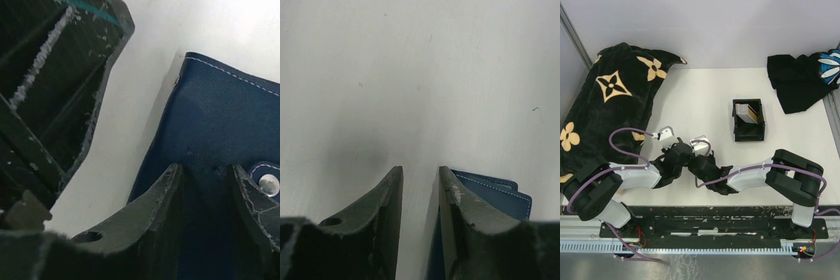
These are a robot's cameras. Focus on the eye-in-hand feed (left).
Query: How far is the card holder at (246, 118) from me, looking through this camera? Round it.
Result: 0.15 m
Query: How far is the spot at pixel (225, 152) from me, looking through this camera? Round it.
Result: 0.15 m
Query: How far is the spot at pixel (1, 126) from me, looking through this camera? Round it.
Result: 0.07 m
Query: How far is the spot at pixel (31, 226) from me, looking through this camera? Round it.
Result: 0.08 m
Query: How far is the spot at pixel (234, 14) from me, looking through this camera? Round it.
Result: 0.17 m
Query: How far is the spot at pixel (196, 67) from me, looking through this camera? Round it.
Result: 0.16 m
